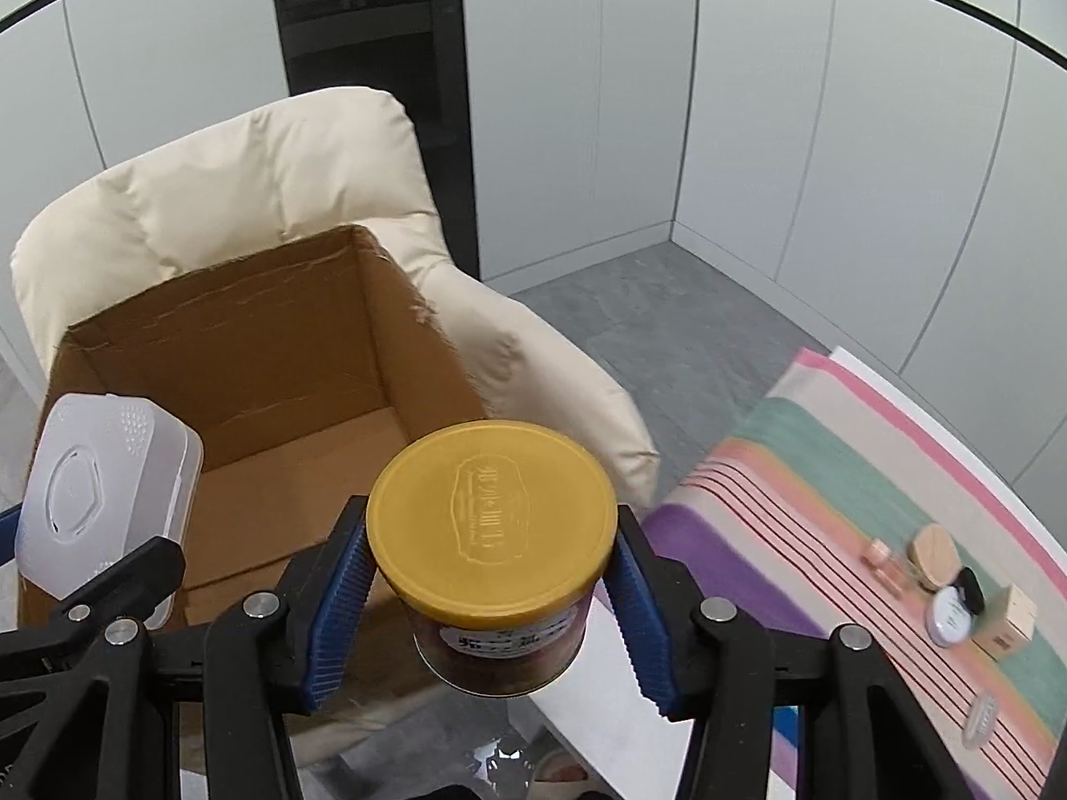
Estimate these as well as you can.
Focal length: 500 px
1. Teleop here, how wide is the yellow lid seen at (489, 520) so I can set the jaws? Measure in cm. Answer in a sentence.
The yellow lid seen at (489, 520) has a width of 5.3cm.
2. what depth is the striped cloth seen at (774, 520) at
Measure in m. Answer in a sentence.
From the viewpoint of this photo, the striped cloth seen at (774, 520) is 0.362m away.
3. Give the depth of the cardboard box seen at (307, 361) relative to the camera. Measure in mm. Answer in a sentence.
The camera sees the cardboard box seen at (307, 361) at a depth of 450mm.
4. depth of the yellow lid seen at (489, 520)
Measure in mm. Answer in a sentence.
The distance from the camera to the yellow lid seen at (489, 520) is 101mm.
